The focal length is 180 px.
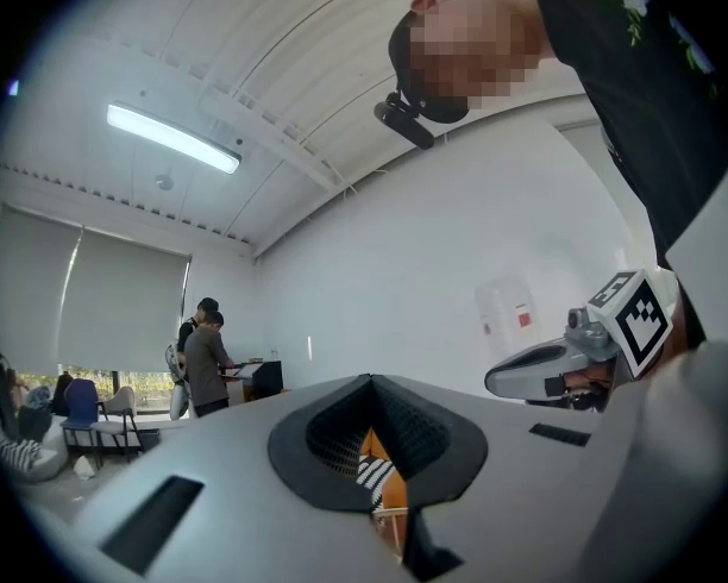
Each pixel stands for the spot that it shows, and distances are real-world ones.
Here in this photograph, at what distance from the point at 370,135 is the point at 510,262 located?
1.69 metres

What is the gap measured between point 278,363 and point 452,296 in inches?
86.48

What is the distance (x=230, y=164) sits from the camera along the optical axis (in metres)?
1.10

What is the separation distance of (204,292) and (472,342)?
10.851 feet

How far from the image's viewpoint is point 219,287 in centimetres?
238.8

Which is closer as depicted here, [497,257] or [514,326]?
[514,326]

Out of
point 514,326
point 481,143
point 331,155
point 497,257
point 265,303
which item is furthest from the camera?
point 265,303

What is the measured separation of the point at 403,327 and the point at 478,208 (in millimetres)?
1066

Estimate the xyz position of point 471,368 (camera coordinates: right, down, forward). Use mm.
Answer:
(697, 501, 1008)

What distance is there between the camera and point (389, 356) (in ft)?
4.46

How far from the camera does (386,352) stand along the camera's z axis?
54.39 inches

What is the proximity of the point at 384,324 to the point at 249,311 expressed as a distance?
240.1 cm

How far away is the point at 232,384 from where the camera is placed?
68.20 inches

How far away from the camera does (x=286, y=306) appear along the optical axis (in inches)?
89.31

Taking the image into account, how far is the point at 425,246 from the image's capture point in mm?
1332

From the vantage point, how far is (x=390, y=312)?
141.6cm

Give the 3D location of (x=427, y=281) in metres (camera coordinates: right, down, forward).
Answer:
(0.470, -0.076, 1.282)

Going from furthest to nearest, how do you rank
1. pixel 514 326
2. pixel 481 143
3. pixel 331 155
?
pixel 331 155 → pixel 481 143 → pixel 514 326

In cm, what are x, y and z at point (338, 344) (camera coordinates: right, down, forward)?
(-24.6, 50.6, 167.1)

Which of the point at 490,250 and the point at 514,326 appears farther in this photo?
the point at 490,250

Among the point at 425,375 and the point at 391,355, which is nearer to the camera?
the point at 425,375

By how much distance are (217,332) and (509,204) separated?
2432 millimetres

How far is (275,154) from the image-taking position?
57.06 inches
